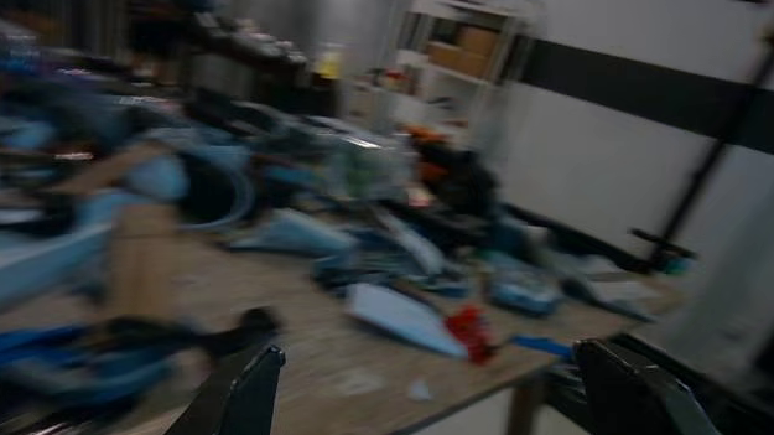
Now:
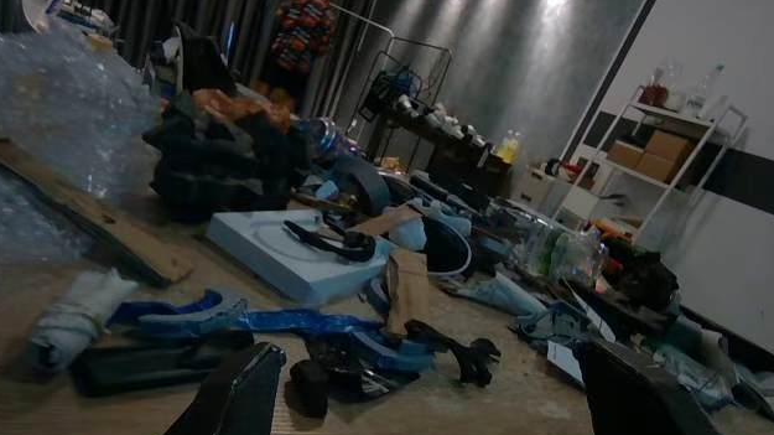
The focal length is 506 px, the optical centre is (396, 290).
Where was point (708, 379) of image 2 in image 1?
[539, 282]
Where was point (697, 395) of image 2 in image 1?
[528, 304]
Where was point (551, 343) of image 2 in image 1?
[359, 286]
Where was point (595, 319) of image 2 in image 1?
[412, 240]
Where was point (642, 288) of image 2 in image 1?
[466, 192]
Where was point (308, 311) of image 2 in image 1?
out of view
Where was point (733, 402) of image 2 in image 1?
[564, 298]
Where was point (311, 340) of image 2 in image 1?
out of view
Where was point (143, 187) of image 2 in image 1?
out of view
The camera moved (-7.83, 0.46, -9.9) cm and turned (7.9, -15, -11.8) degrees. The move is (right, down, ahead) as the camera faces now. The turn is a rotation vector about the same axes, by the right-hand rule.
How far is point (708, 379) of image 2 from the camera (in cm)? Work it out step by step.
Match in image 1: (539, 282)
Lens distortion: small
Corrected for the turn = (539, 282) rotated by (-7.9, 15, 11.8) degrees = (690, 404)
Disparity in y = 404 − 379 = 25 px
Pixels from centre = 404 − 290 = 114 px
Depth = (focal length × move down − pixels from centre × move ahead) ÷ disparity = (506 × 0.46 − 114 × (-9.9)) ÷ 25 = (232.76 − (-1128.6)) ÷ 25 = 1361.36 ÷ 25 = 54.5 cm
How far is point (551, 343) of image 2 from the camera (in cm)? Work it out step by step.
Match in image 1: (359, 286)
Lens distortion: small
Corrected for the turn = (359, 286) rotated by (-7.9, 15, 11.8) degrees = (486, 363)
Disparity in x = 486 − 551 = -65 px
Pixels from centre = 486 − 396 = 90 px
Depth = (focal length × move right − pixels from centre × move ahead) ÷ disparity = (506 × (-7.83) − 90 × (-9.9)) ÷ (-65) = (-3961.98 − (-891)) ÷ (-65) = -3070.98 ÷ (-65) = 47.2 cm
